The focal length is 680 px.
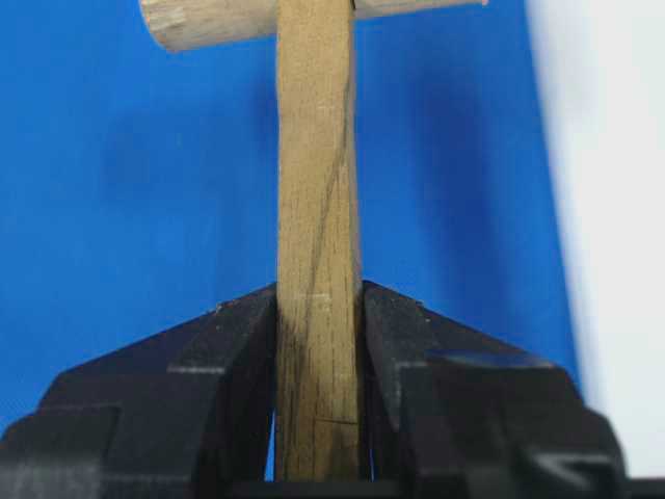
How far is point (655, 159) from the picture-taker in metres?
0.270

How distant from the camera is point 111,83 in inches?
11.46

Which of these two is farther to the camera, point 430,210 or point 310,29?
point 430,210

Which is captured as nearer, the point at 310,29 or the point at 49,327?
the point at 310,29

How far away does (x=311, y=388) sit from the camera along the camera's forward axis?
13.0cm

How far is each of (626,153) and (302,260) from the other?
188 millimetres

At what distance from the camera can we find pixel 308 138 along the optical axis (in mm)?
145

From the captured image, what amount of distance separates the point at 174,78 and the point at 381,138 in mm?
94

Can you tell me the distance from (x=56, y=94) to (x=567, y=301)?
0.227 meters

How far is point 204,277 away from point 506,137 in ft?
0.441

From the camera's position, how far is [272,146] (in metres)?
0.275

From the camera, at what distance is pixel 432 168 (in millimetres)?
272

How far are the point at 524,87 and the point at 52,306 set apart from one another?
0.210 m

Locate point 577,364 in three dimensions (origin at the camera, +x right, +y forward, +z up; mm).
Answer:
(89, 240, -37)

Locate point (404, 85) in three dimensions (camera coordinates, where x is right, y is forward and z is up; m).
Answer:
(0.033, 0.289, 0.074)

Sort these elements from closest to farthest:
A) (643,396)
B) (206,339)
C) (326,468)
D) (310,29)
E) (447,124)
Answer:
(206,339)
(326,468)
(310,29)
(643,396)
(447,124)

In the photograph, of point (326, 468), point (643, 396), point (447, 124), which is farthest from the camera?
point (447, 124)

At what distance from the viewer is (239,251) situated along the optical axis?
0.845 feet

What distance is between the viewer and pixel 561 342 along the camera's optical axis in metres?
0.243

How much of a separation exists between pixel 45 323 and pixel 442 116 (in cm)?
17.7

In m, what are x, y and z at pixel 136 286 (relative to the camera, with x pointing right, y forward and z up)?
(-0.072, 0.254, -0.010)

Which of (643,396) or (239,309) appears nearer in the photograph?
(239,309)

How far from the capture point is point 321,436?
0.127 m
